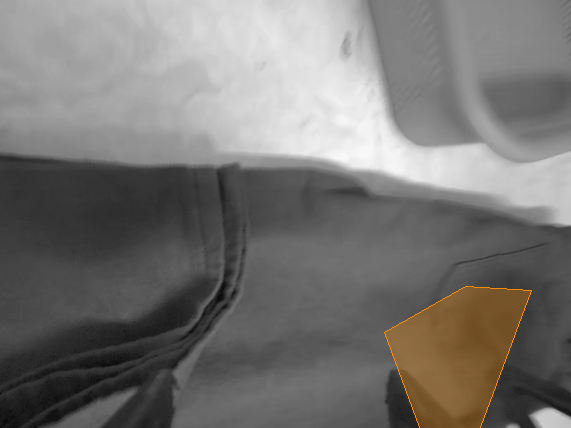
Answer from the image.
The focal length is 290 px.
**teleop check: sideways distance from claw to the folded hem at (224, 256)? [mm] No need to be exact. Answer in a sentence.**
That's 35 millimetres left.

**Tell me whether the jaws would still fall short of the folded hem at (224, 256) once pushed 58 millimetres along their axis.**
Yes.

